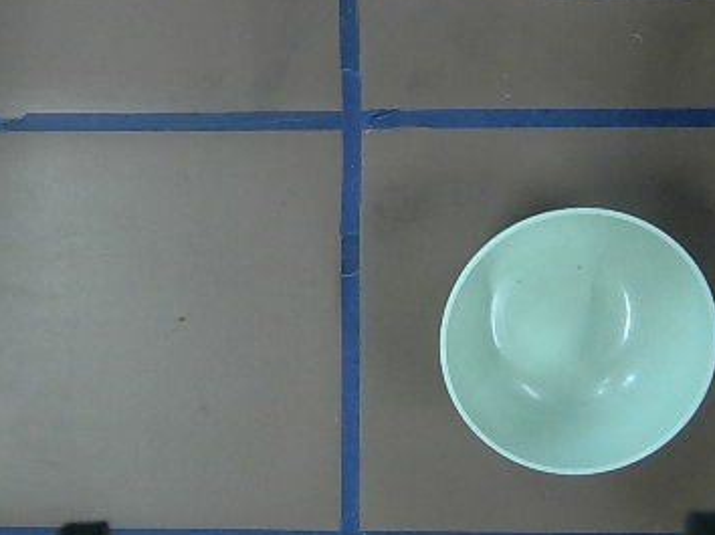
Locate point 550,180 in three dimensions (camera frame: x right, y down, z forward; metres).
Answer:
(0.103, -0.047, 0.505)

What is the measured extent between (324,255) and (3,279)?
17.9 centimetres

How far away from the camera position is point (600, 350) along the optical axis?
1.697 feet

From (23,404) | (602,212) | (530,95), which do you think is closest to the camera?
(602,212)

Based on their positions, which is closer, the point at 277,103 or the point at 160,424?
the point at 277,103

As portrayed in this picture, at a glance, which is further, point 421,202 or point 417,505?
point 417,505

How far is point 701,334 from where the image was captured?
18.58 inches

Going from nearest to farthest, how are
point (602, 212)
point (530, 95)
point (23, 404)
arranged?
point (602, 212) → point (530, 95) → point (23, 404)

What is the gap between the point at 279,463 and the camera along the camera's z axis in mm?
542

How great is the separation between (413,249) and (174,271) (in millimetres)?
132

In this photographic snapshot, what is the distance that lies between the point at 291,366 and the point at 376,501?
9.3 centimetres

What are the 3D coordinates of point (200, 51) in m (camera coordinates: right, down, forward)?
(-0.083, -0.115, 0.489)

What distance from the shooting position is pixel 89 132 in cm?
49.8

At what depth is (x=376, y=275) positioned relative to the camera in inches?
20.37

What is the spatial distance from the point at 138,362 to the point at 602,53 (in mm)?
303

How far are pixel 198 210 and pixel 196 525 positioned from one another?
0.606ft

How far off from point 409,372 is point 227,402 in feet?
0.34

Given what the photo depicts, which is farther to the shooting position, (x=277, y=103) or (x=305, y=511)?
(x=305, y=511)

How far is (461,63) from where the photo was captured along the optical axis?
1.610 ft

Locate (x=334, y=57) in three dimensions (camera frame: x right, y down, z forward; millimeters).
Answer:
(-12, -111, 490)

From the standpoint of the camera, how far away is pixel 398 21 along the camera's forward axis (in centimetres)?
48.6

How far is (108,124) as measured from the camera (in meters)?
0.50

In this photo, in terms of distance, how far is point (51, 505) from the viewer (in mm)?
549
